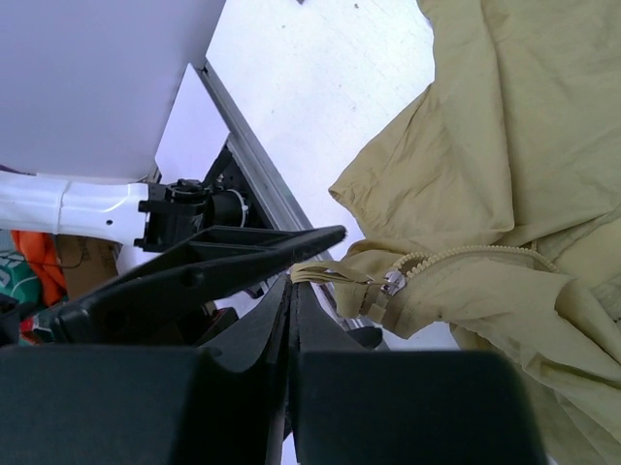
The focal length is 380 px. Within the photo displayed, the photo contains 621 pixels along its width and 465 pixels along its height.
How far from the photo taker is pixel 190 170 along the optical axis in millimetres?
670

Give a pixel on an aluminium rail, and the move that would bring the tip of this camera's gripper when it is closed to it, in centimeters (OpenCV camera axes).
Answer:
[257,170], offset (-6.8, -11.2, 38.2)

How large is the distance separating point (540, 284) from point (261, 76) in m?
0.45

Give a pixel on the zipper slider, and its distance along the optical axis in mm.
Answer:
(393, 283), 183 mm

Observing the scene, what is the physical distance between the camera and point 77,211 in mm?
403

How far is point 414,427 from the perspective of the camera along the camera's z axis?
3.0cm

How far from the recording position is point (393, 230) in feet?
1.14

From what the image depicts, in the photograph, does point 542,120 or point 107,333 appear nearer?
point 107,333

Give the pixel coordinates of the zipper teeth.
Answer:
(466, 250)

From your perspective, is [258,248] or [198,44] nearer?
[258,248]

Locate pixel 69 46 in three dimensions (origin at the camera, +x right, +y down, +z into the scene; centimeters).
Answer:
(-35.6, -28.4, 55.3)

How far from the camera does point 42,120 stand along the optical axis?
62.2cm

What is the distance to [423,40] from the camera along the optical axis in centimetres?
33.6

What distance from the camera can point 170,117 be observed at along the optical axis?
0.72 m

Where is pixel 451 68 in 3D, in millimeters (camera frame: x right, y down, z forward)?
(107, -129, 286)

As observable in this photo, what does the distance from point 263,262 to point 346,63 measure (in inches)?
12.20

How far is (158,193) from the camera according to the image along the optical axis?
1.437ft

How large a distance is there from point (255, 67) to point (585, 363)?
19.47 inches

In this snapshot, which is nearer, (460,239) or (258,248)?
(258,248)

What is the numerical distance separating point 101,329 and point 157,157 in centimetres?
71.0
